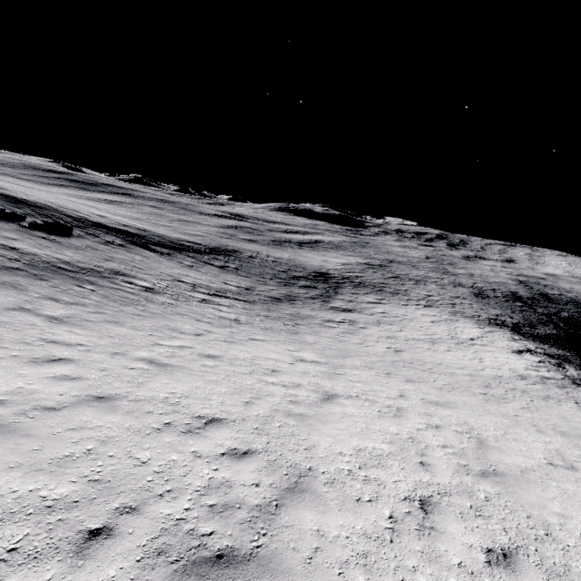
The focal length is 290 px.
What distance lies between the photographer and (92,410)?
530 cm

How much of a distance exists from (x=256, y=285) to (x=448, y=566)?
25187 millimetres

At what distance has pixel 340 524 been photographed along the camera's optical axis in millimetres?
4129

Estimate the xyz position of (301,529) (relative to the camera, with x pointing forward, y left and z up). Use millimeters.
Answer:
(3906, -153, -3217)

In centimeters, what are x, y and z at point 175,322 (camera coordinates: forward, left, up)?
(1309, 518, -145)

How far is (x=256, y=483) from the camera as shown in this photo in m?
4.55

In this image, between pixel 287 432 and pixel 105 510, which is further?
pixel 287 432

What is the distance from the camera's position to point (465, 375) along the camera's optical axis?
47.0ft

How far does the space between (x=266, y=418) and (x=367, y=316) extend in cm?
1989

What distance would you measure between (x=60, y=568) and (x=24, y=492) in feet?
3.87

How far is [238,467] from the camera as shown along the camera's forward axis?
4.82 m

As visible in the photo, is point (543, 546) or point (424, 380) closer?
point (543, 546)

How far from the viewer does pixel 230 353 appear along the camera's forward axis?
10.8 metres

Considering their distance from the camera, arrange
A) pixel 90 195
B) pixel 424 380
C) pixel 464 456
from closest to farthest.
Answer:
pixel 464 456
pixel 424 380
pixel 90 195

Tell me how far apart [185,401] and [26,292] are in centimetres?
895

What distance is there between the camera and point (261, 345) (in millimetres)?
13047

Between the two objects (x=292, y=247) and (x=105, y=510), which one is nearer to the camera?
(x=105, y=510)

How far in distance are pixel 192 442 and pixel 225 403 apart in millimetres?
1760

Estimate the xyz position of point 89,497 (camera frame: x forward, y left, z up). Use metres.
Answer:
(3.56, 2.46, -2.54)

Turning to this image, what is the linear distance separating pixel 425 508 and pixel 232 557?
330 cm

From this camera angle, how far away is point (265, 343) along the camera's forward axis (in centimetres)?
1354

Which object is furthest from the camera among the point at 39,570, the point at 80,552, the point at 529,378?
the point at 529,378

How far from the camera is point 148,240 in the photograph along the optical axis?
31469 millimetres
